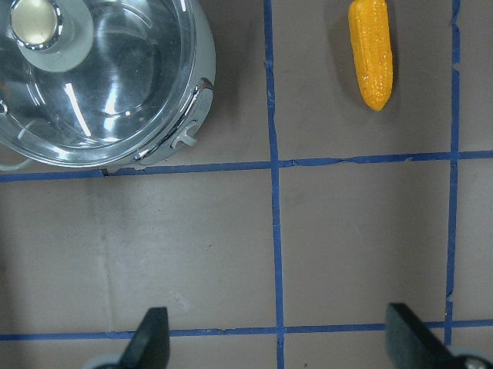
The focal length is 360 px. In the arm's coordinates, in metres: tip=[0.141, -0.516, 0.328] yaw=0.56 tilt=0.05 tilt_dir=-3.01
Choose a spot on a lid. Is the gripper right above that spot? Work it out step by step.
Lid: at (96, 71)
Where the gripper would land: (268, 209)
Gap right in the picture: about -0.189 m
Gap up in the picture: about 0.169 m
Picture right, in the arm's axes = (cos(yaw), sin(yaw)) = (cos(0.56), sin(0.56)) = (0.847, 0.531)
Picture up, in the arm's axes = (-sin(yaw), cos(yaw)) = (-0.531, 0.847)
Move = gap right * picture right + gap up * picture up = -0.189 * (0.847, 0.531) + 0.169 * (-0.531, 0.847) = (-0.250, 0.043) m
New position = tip + move = (0.141, -0.516) + (-0.250, 0.043) = (-0.109, -0.473) m
Length of the move = sqrt((-0.250)^2 + 0.043^2) = 0.254 m
Lined up (within 0.02 m)? 0.254 >= 0.02, so no
